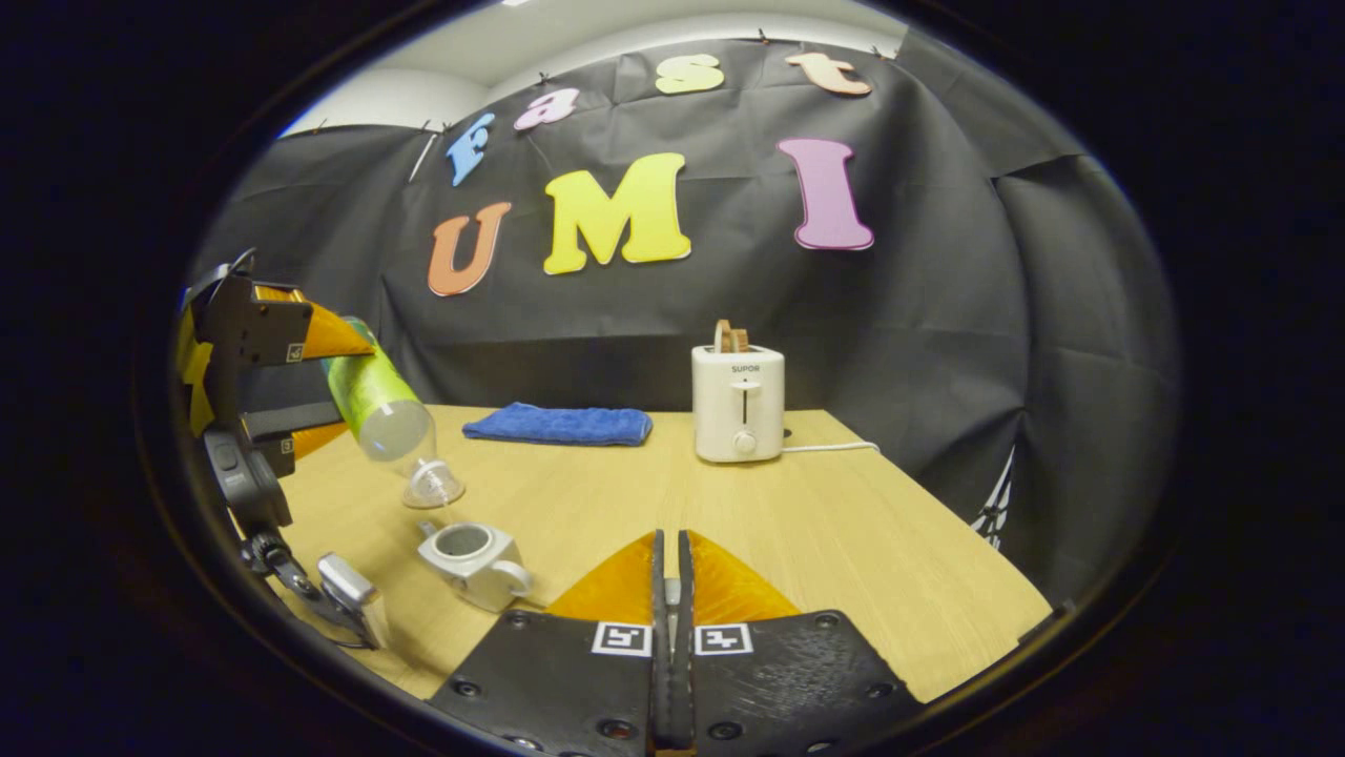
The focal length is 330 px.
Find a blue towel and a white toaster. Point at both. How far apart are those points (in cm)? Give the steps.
Blue towel: at (595, 427), depth ≈ 57.2 cm
White toaster: at (736, 376), depth ≈ 42.1 cm
Offset across the image ≈ 23.7 cm
Depth offset = 57.2 - 42.1 = 15.1 cm
Straight-line distance = sqrt(offset across the image^2 + depth offset^2) = sqrt(23.7^2 + 15.1^2) = 28.1 cm
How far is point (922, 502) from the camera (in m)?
0.276
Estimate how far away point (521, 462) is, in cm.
46.0
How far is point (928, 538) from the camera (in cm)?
21.1
